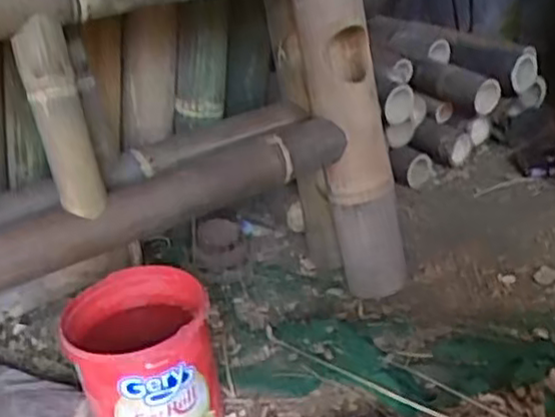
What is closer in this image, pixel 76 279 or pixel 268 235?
pixel 76 279

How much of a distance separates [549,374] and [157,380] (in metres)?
0.41

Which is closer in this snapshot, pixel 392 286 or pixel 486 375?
pixel 486 375

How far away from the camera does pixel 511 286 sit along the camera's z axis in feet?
3.05

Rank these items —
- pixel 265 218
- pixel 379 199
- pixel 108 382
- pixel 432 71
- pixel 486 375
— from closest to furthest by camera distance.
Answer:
pixel 108 382
pixel 486 375
pixel 379 199
pixel 265 218
pixel 432 71

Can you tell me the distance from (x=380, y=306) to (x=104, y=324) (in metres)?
0.35

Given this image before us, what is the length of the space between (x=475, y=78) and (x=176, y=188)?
2.903 ft

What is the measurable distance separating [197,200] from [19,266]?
195 millimetres

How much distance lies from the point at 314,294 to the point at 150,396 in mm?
333

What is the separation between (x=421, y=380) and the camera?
2.518ft

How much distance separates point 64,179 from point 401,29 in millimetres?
1063

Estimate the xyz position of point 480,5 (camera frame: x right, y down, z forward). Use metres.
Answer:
(0.441, -0.440, 1.555)

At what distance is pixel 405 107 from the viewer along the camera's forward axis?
3.827 feet

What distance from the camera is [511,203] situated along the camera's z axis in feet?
3.77

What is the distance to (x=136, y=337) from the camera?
78.5 cm

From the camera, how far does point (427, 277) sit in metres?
0.96

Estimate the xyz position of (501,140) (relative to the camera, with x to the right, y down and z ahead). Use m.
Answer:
(0.414, -0.125, 1.319)

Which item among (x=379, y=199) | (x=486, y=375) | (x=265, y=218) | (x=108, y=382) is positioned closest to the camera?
(x=108, y=382)

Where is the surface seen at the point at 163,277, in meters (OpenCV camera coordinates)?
(-0.118, 0.071, 0.736)

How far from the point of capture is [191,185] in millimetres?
754

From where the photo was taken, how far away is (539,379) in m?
0.75

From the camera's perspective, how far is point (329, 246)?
989 millimetres

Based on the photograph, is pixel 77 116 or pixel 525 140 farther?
pixel 525 140
